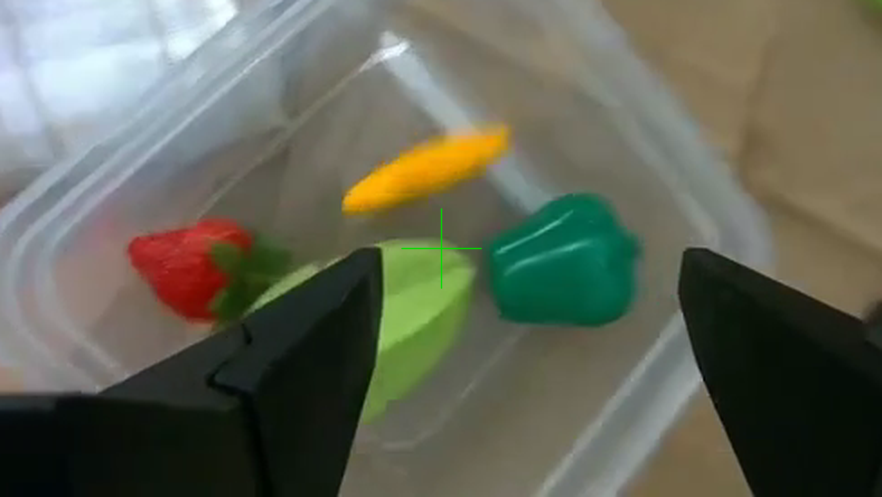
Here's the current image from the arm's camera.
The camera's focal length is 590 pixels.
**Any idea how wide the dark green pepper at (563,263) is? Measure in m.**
0.056m

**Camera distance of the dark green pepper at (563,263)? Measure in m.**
0.205m

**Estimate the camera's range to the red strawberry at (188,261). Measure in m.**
0.174m

